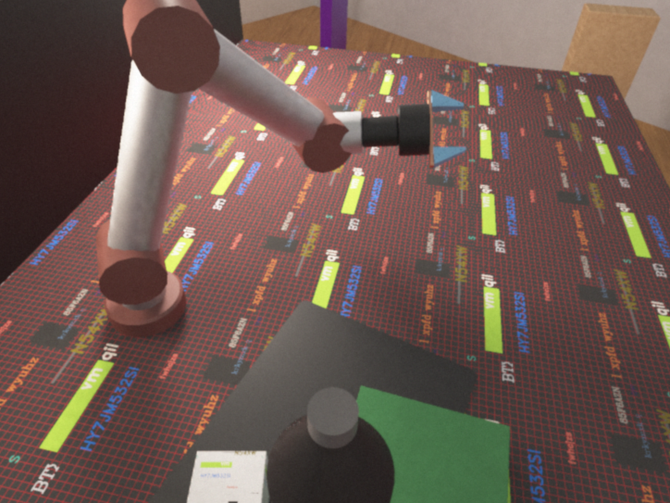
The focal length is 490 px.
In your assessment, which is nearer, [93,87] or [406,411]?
[406,411]

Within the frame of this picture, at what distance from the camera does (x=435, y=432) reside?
0.555 meters

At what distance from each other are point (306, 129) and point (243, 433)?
415 mm

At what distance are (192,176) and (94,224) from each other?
0.212m

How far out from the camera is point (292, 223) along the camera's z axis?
2.929ft

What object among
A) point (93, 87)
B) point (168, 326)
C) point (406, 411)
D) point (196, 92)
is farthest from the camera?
point (196, 92)

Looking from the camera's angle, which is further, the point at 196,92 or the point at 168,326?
the point at 196,92

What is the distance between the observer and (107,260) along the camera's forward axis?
2.014 ft

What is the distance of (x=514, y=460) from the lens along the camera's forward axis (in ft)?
1.910

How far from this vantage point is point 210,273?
31.31 inches

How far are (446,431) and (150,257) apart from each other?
419 millimetres

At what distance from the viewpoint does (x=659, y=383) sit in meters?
0.664

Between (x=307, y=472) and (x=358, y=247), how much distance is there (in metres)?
0.573

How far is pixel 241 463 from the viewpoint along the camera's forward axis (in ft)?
1.649

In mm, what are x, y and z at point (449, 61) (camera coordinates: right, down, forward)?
(345, -572, 1465)

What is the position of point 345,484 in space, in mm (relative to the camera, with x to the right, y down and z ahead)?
(6, 140, 296)

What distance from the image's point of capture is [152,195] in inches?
22.87

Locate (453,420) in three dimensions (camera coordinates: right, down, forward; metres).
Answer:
(0.137, 0.195, 0.567)

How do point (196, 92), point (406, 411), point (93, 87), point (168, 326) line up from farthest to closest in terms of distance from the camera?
point (196, 92)
point (93, 87)
point (168, 326)
point (406, 411)

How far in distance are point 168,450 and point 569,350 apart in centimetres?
55.4

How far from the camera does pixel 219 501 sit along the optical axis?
47.5 cm

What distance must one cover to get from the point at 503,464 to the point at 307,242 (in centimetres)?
46.9
